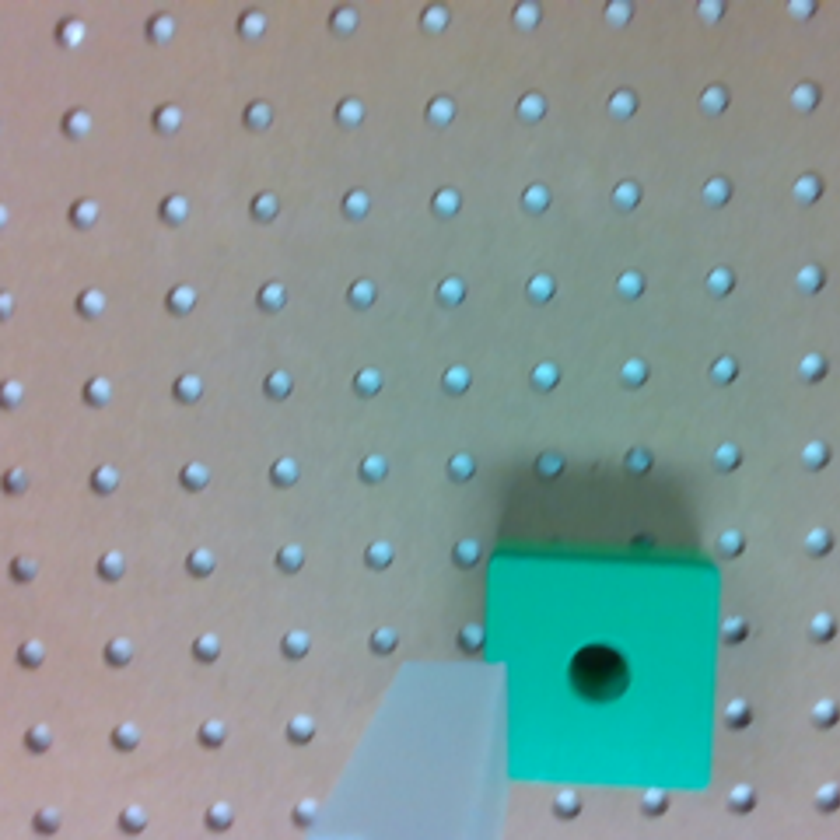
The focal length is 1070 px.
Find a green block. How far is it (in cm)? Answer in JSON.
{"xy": [603, 631], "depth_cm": 27.7}
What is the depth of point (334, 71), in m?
0.298
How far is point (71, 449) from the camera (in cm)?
30.6
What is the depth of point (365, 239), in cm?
30.1
